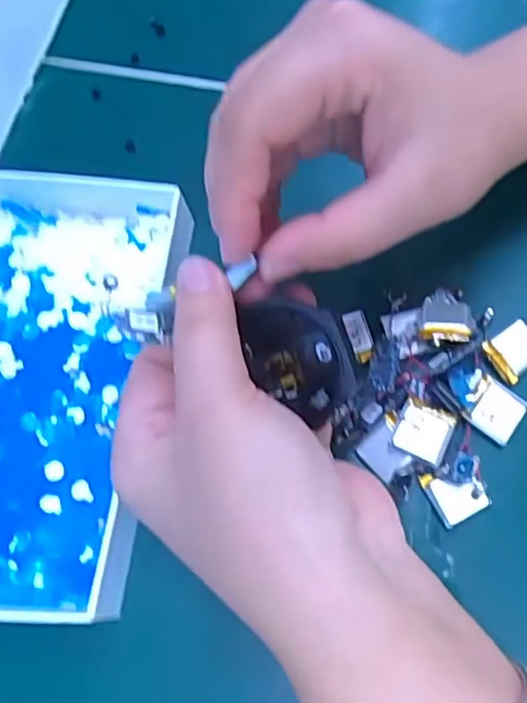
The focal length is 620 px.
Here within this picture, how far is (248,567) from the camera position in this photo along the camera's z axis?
6.40 inches

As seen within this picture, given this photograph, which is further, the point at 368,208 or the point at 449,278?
the point at 449,278

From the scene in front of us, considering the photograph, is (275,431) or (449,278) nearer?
(275,431)

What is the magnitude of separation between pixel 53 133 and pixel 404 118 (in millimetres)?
226

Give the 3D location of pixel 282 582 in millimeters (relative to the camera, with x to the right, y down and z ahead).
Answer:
(7, 60, 160)

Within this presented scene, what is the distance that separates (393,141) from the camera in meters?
0.187

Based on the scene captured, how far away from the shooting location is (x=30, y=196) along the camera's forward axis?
307mm

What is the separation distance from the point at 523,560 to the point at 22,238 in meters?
0.259

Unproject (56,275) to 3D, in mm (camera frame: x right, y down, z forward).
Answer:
(-85, -31, 297)

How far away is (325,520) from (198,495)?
0.114 ft

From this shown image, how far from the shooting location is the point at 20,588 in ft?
0.840

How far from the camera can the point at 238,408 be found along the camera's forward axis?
0.178 m

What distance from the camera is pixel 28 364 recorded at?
28.6 cm

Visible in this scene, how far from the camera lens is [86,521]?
26.1cm

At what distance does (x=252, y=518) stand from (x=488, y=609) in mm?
127

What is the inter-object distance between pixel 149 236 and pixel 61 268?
1.58 inches

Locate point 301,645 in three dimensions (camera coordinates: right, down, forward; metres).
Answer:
(0.012, 0.077, 0.160)

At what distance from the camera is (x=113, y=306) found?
28.9 centimetres

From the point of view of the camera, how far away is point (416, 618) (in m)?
0.162

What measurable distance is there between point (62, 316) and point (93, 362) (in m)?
0.025
